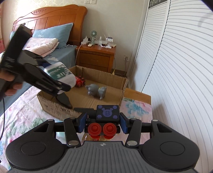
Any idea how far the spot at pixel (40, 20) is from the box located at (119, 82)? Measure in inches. 67.1 inches
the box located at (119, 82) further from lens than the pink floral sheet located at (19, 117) yep
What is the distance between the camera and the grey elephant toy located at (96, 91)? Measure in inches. 14.3 inches
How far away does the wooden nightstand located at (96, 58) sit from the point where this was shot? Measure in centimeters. 115.7 centimeters
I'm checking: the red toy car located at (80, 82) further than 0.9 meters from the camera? nope
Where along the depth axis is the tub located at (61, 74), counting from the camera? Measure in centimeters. 22.9 centimeters
